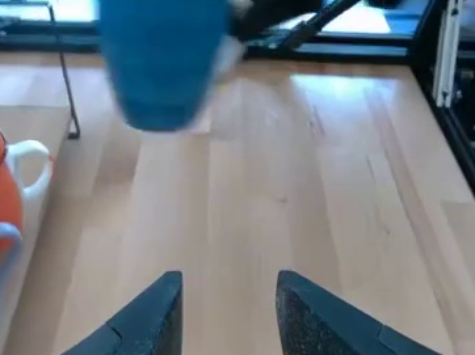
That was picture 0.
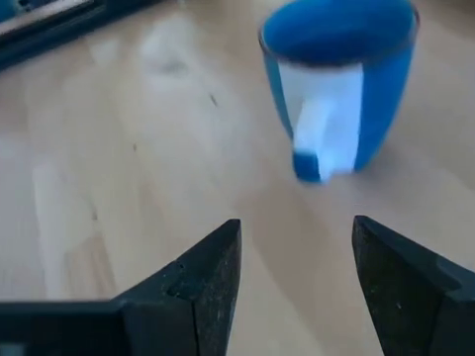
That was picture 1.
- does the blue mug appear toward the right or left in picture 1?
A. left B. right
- B
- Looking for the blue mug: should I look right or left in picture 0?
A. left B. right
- A
